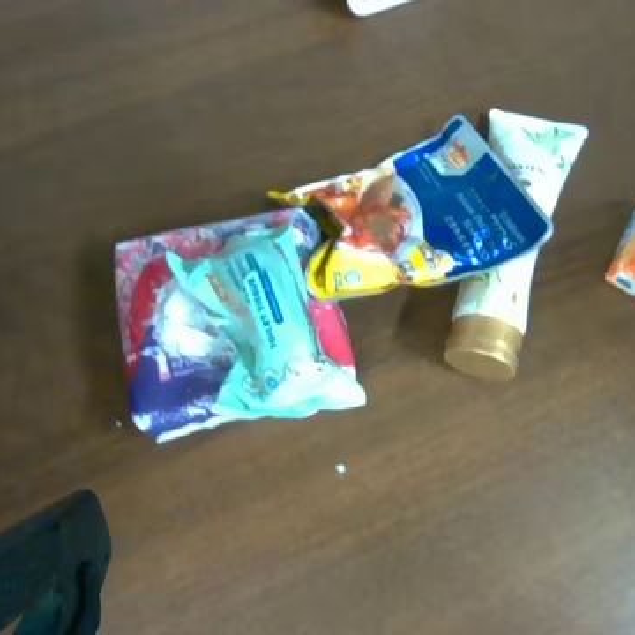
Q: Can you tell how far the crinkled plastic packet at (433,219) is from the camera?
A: about 39.3 cm
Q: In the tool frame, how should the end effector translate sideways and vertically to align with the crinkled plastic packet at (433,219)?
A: right: 2.8 cm, then down: 3.9 cm
